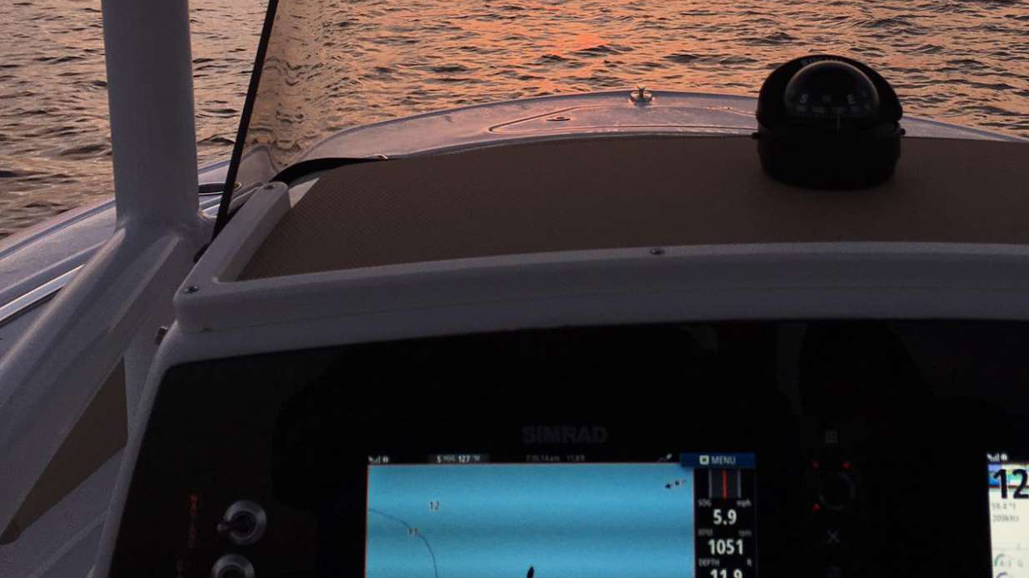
The spot at pixel (891, 355) appears at a camera distance of 1.21 meters.
Relative to the camera, the black compass housing sits at a depth of 1.38 meters.
Looking through the camera, the sonar display screen at pixel (560, 573) is about 1.18 meters away.
In this image, the depth of the spot at pixel (460, 321) is roughly 1.20 meters.
From the viewpoint of this photo, the spot at pixel (943, 418) is 1.20 meters away.
A string stretched from the sonar display screen at pixel (560, 573) to the spot at pixel (891, 355) would measure 0.24 meters.
